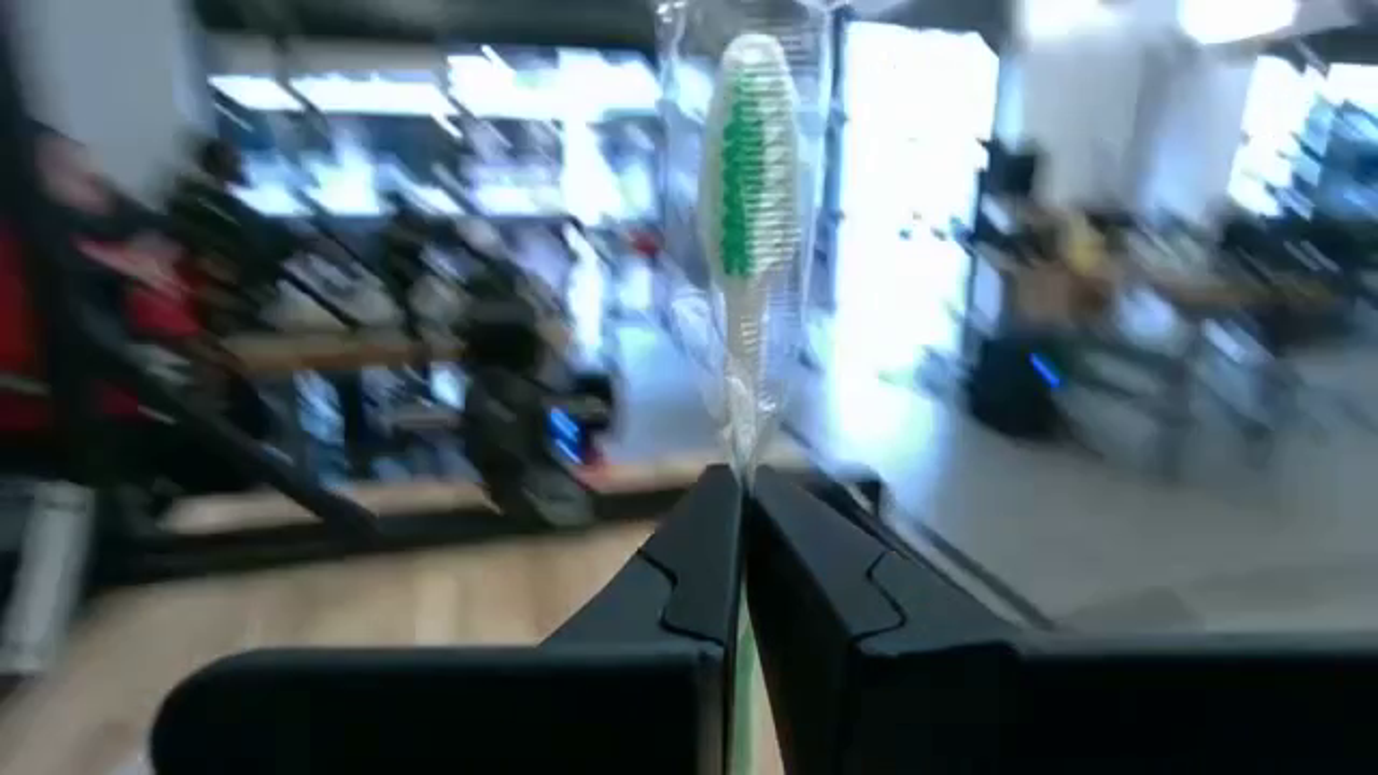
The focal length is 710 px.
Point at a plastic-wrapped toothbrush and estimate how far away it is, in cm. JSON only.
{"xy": [748, 179], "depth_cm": 10.1}
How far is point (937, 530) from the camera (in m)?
2.441
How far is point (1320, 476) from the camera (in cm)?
295.2
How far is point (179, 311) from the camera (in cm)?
162.3
